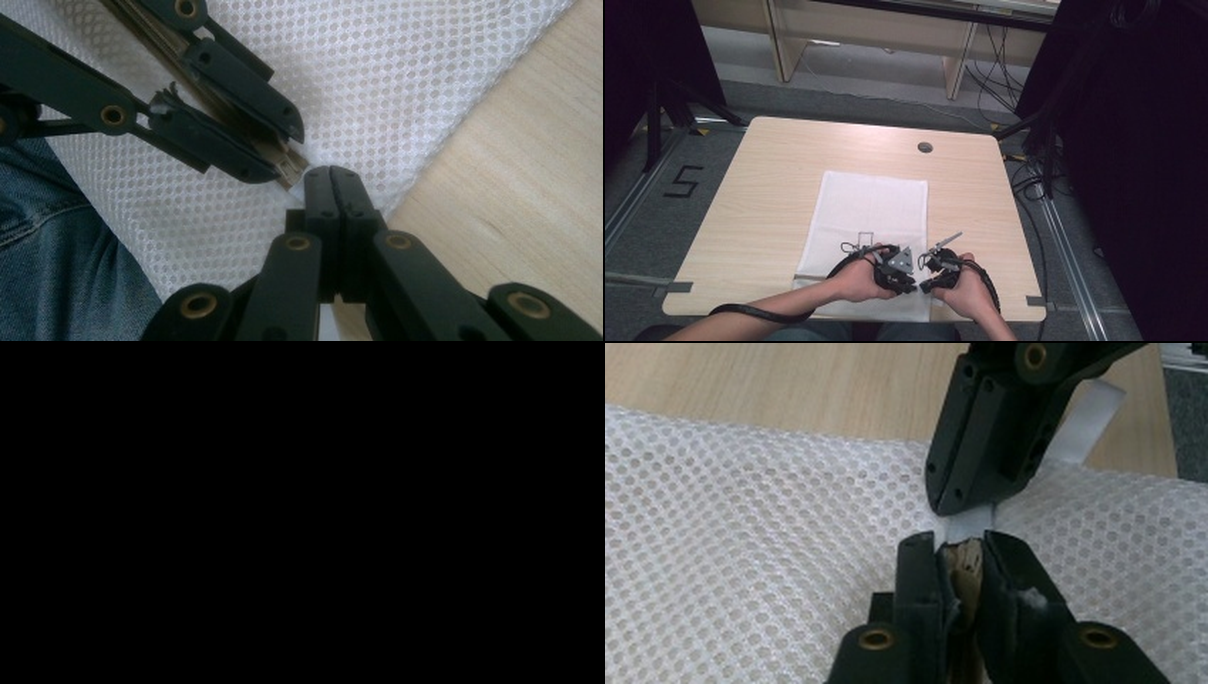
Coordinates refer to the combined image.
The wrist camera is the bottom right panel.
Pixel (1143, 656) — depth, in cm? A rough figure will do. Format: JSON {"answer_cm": 6}
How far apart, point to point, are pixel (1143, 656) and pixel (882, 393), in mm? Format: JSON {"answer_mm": 121}
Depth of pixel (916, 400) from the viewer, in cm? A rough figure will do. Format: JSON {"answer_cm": 15}
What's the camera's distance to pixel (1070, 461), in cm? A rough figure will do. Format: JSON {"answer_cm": 12}
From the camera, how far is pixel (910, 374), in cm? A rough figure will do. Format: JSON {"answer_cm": 16}
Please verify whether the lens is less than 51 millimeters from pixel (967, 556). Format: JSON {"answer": false}
